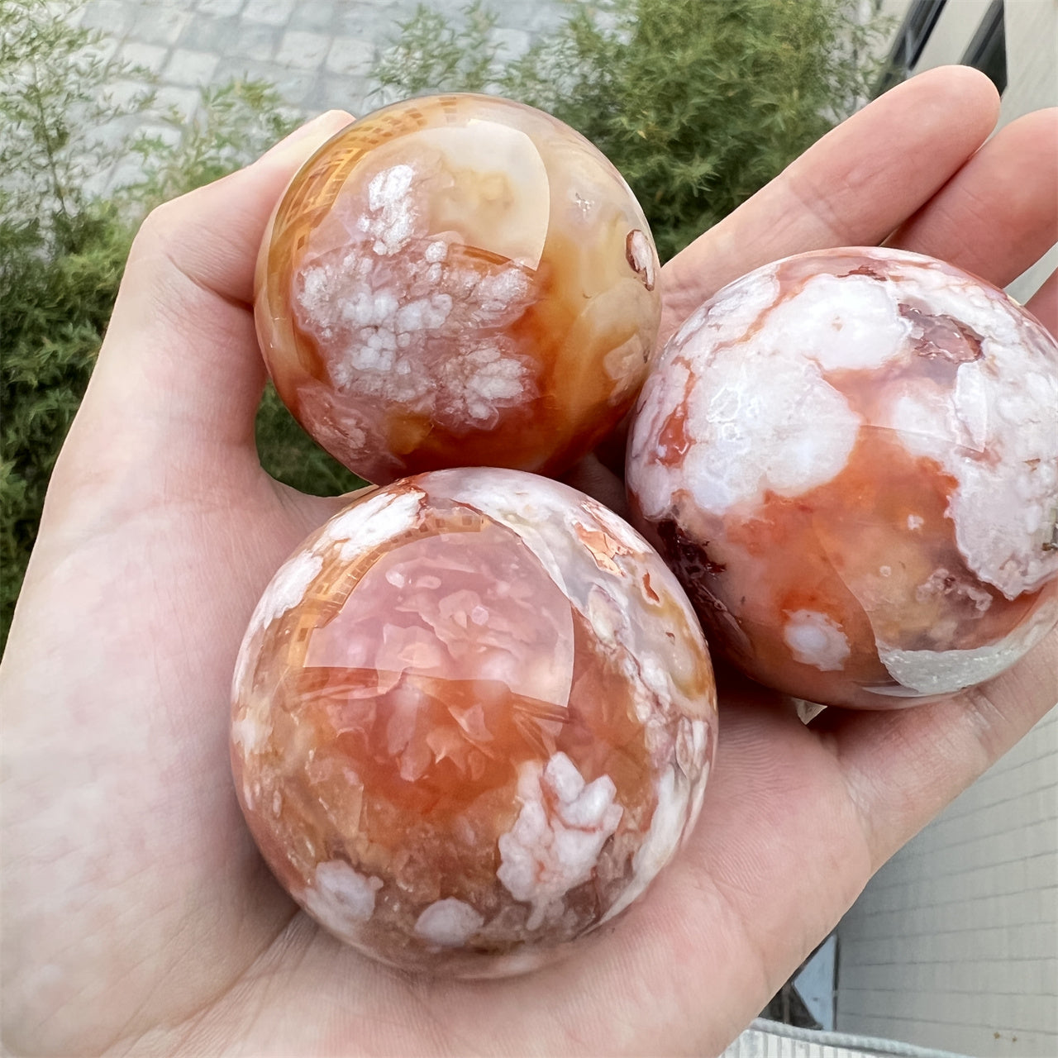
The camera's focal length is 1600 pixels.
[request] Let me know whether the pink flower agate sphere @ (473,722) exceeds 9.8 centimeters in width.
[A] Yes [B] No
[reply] B
